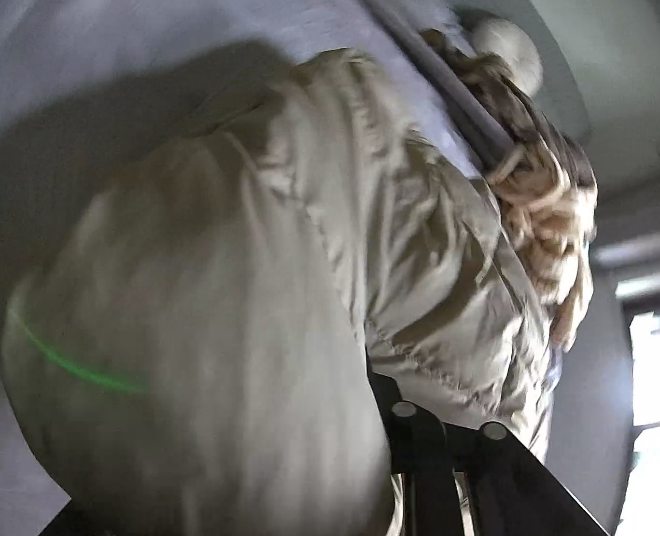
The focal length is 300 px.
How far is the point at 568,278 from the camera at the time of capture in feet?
1.652

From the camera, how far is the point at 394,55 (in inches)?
12.49

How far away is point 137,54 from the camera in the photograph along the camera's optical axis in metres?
0.097

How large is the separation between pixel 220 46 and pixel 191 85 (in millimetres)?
40

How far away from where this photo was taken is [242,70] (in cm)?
14.2

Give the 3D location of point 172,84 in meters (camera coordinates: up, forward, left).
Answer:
(0.091, 0.111, 0.077)

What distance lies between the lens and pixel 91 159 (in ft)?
0.274

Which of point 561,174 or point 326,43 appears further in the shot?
point 561,174

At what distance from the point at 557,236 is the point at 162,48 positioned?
2.197ft

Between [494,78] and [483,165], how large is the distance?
17.6 cm

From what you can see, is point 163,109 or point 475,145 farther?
point 475,145

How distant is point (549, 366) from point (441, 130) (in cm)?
63.6

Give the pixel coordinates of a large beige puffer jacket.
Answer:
[234, 254]

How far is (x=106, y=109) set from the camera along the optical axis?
87mm

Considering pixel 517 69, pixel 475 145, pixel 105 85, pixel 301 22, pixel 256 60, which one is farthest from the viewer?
pixel 517 69

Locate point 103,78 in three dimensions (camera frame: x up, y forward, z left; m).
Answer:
(0.088, 0.085, 0.102)

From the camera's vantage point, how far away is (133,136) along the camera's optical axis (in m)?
0.098

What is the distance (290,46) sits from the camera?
0.568ft
